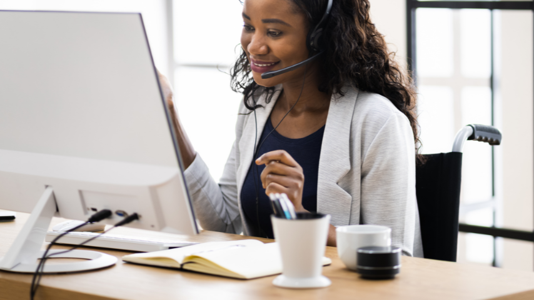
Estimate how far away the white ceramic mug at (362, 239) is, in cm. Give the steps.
Edges: (336, 244), (390, 244)
Actual span across the view ≈ 9.9 cm
Span in pixels = 390 - 336 = 54 px
Focal length ≈ 1840 px
Depth = focal length * actual span / span in pixels = 1840 * 9.9 / 54 = 337.3 cm
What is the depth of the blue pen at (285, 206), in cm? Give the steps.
Edges: (281, 193), (291, 219)
Actual span across the view ≈ 4.8 cm
Span in pixels = sqrt((291 - 281)^2 + (219 - 193)^2) = 28 px
Depth = focal length * actual span / span in pixels = 1840 * 4.8 / 28 = 315.4 cm
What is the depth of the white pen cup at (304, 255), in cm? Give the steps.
Edges: (300, 212), (300, 288)
Actual span across the view ≈ 13.4 cm
Span in pixels = 288 - 212 = 76 px
Depth = focal length * actual span / span in pixels = 1840 * 13.4 / 76 = 324.4 cm
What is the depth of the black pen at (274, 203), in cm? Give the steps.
Edges: (273, 193), (278, 216)
Actual span across the view ≈ 4.3 cm
Span in pixels = sqrt((278 - 273)^2 + (216 - 193)^2) = 24 px
Depth = focal length * actual span / span in pixels = 1840 * 4.3 / 24 = 329.7 cm
